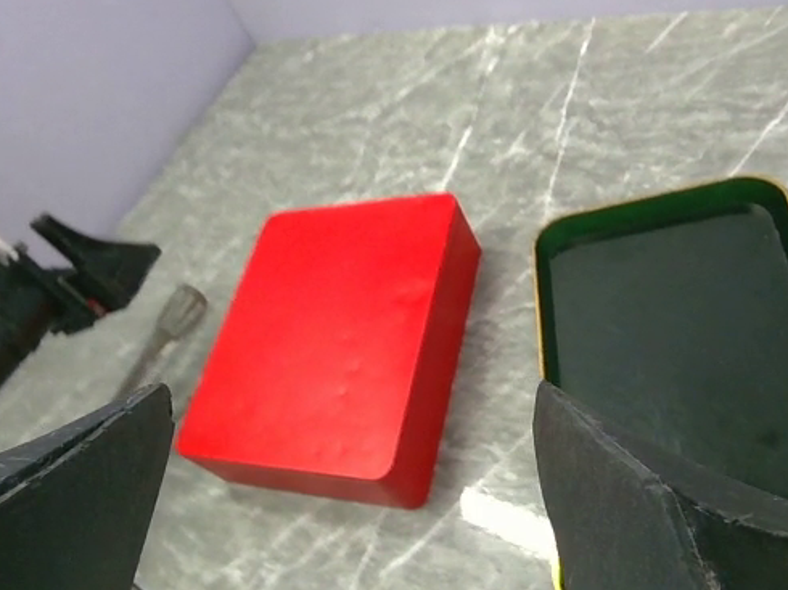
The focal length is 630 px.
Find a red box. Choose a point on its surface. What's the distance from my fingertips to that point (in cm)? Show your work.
Where the fingertips would meet: at (348, 401), depth ≈ 14.9 cm
Red box: at (320, 399), depth ≈ 46.7 cm
Ahead = object depth − fingertip depth = 46.7 − 14.9 = 31.8 cm
Right of the fingertips ≈ -3.1 cm
Down from the fingertips ≈ 3.8 cm
Distance = √(ahead² + right² + down²) = √(31.8² + (-3.1)² + 3.8²) = 32.2 cm
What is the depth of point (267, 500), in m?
0.523
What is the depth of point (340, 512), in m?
0.488
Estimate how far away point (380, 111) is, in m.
0.749
